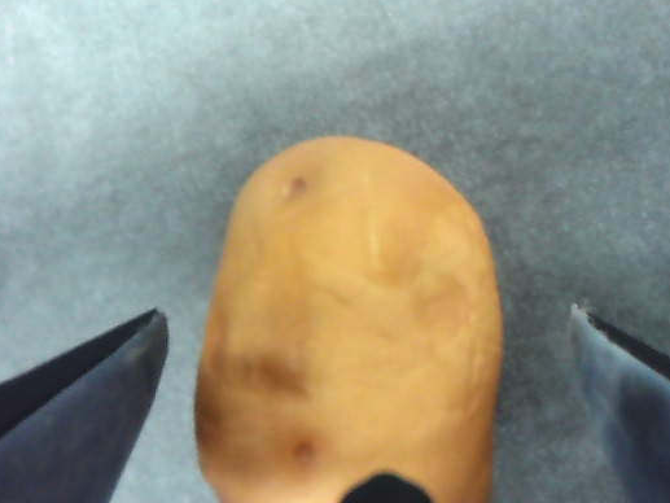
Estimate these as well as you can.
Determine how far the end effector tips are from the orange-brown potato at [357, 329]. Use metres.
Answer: Approximately 0.039 m.
